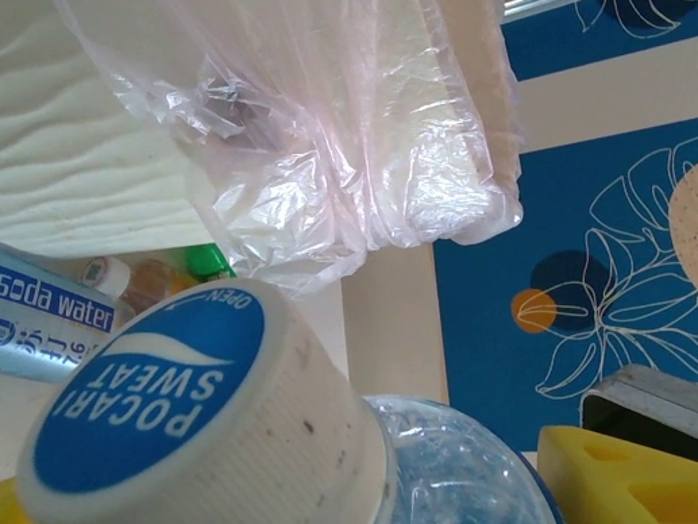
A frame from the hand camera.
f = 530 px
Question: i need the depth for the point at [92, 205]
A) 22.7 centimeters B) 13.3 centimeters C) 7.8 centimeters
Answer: A

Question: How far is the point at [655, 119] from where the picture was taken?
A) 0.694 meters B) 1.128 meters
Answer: A

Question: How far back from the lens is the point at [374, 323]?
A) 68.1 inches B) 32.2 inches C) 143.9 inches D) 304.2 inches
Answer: B

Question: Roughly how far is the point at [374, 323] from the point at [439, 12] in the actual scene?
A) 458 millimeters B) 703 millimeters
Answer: B

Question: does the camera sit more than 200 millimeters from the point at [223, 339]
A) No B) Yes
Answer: A

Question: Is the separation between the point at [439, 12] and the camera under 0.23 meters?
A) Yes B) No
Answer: A

